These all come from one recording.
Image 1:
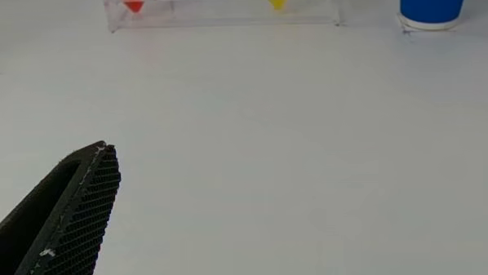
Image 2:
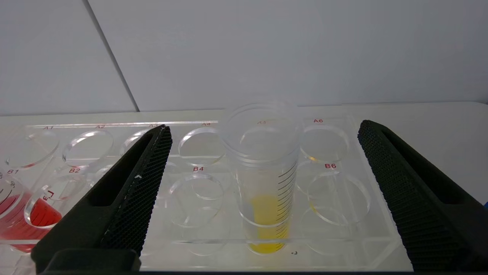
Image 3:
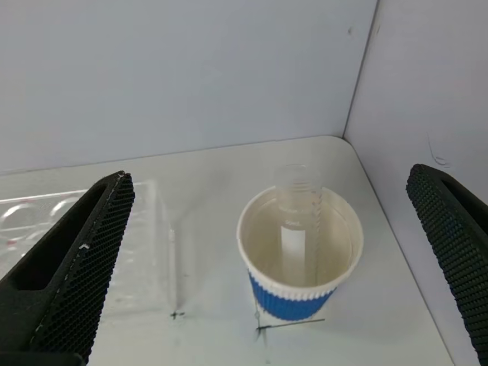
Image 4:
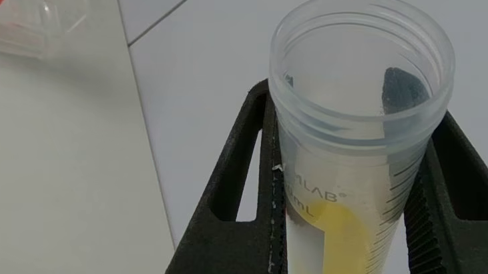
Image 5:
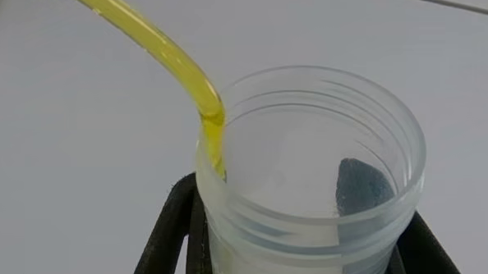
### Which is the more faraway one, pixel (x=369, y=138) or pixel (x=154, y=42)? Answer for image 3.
I think pixel (x=369, y=138).

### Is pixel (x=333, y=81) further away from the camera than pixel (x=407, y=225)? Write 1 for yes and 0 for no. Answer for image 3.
1

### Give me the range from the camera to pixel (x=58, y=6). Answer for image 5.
36.3 centimetres from the camera.

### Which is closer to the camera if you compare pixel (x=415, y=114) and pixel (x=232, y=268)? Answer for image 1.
Pixel (x=232, y=268) is nearer the lens.

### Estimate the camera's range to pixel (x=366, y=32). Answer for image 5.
38.1 centimetres.

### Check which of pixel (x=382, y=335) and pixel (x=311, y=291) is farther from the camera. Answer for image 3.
Pixel (x=382, y=335), I'd say.

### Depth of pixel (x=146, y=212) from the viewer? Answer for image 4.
It's 41.6 centimetres away.

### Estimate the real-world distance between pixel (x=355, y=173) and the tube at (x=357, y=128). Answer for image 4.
Around 1.2 centimetres, point to point.

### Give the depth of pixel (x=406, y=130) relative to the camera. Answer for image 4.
Close to 8.4 centimetres.

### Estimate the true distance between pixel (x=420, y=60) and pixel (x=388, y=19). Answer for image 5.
It's about 3.6 centimetres.

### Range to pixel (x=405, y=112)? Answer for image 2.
It's 26.7 centimetres away.

